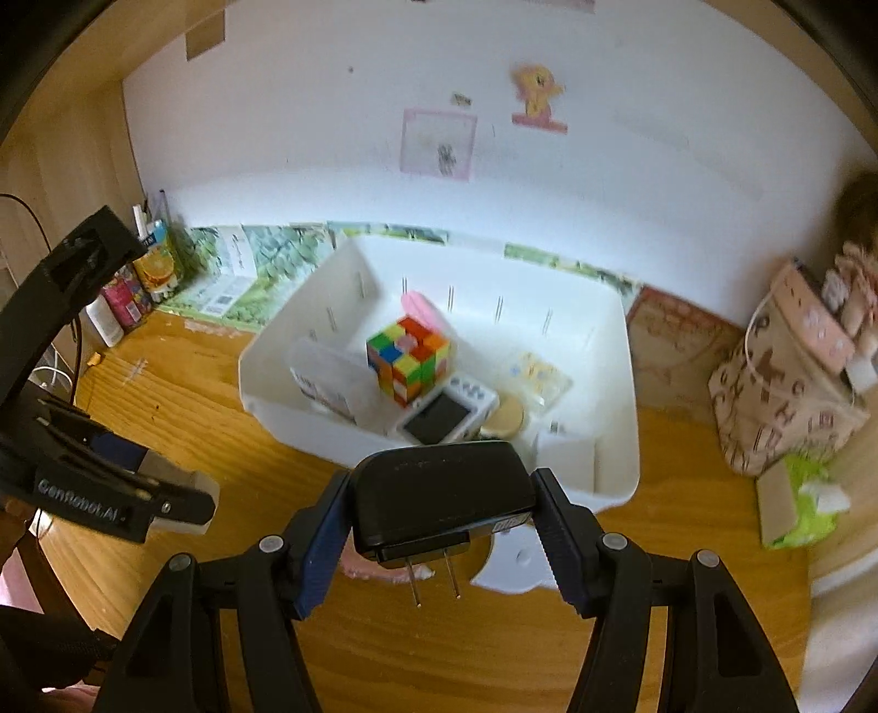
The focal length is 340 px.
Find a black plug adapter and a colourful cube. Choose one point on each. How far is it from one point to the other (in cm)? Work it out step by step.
Black plug adapter: at (422, 501), depth ≈ 9.7 cm
Colourful cube: at (410, 357), depth ≈ 28.8 cm
Offset across the image ≈ 6.4 cm
Depth offset = 28.8 - 9.7 = 19.1 cm
Straight-line distance = √(offset across the image² + depth offset²) = √(6.4² + 19.1²) = 20.1 cm
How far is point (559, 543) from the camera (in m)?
0.081
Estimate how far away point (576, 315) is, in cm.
36.3
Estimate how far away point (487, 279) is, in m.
0.365
